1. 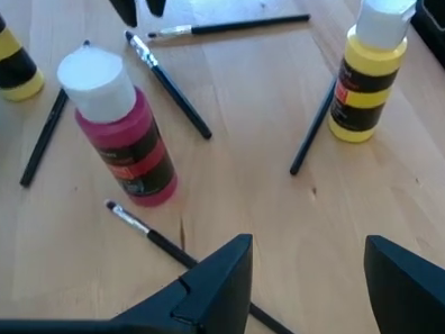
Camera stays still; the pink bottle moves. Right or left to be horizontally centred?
right
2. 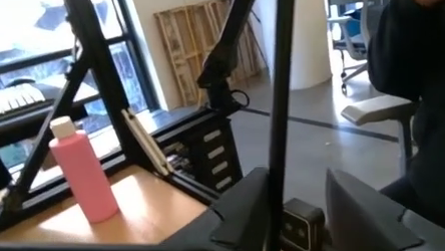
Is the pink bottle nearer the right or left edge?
left
